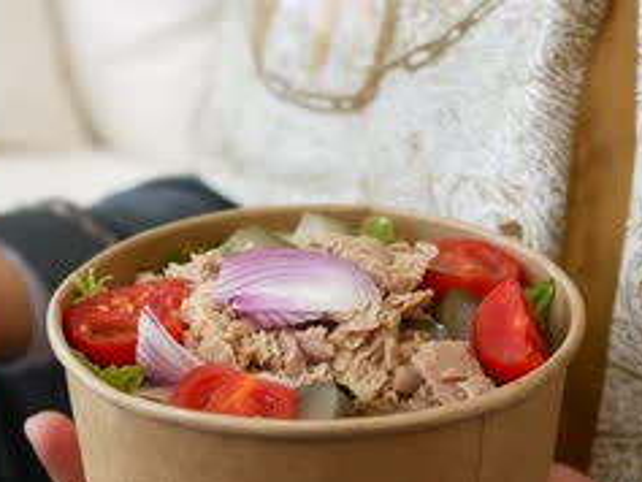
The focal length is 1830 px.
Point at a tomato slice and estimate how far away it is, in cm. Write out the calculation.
Location: (120, 320)
Edges: (69, 342), (185, 293)
Size in the image = sqrt((185 - 69)^2 + (342 - 293)^2) = 126 px
Physical size: about 3.7 cm
Depth = focal length * physical size / size in the image = 1830 * 3.7 / 126 = 53.7 cm
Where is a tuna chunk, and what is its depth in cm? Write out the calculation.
Location: (451, 372)
Edges: (418, 350), (488, 391)
Size in the image = sqrt((488 - 418)^2 + (391 - 350)^2) = 81 px
Physical size: about 2.3 cm
Depth = focal length * physical size / size in the image = 1830 * 2.3 / 81 = 52.0 cm
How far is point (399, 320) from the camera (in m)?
0.53
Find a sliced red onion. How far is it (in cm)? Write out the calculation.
Location: (291, 285)
Edges: (215, 285), (380, 293)
Size in the image = sqrt((380 - 215)^2 + (293 - 285)^2) = 165 px
Physical size: about 4.7 cm
Depth = focal length * physical size / size in the image = 1830 * 4.7 / 165 = 52.1 cm
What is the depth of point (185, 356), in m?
0.51
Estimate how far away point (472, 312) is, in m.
0.54
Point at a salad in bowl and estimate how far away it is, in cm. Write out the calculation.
Location: (312, 412)
Edges: (79, 445), (567, 364)
Size in the image = sqrt((567 - 79)^2 + (445 - 364)^2) = 495 px
Physical size: about 14.0 cm
Depth = focal length * physical size / size in the image = 1830 * 14.0 / 495 = 51.8 cm
